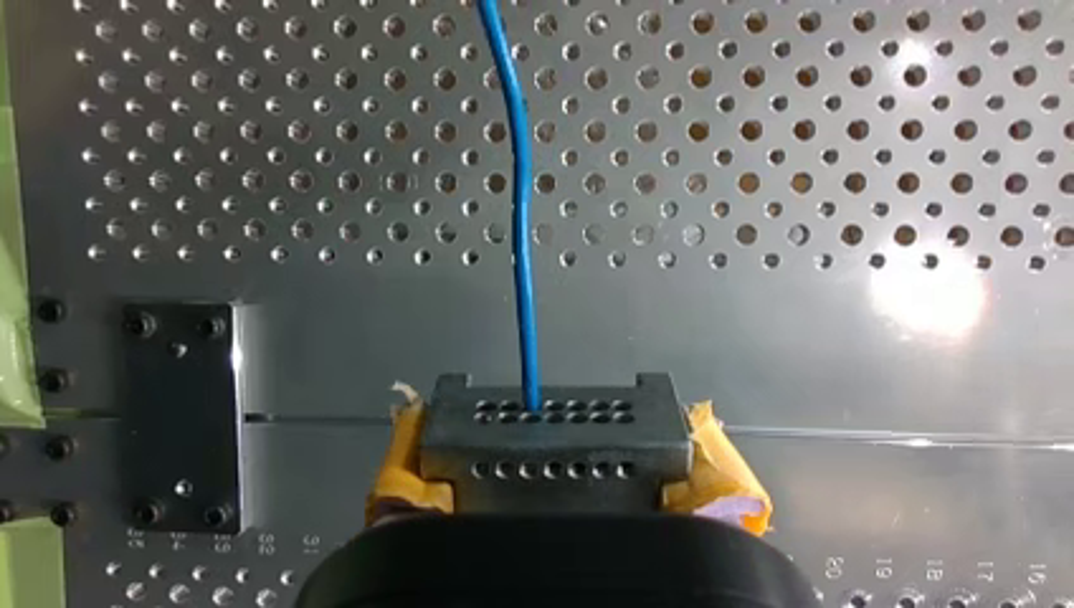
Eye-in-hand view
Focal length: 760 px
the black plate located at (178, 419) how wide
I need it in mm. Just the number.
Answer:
52
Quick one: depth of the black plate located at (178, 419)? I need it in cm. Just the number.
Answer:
32.5
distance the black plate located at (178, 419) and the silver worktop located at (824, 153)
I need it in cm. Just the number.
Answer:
28.6
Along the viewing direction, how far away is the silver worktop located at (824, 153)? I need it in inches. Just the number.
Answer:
11.7
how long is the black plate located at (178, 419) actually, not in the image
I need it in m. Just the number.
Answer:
0.098
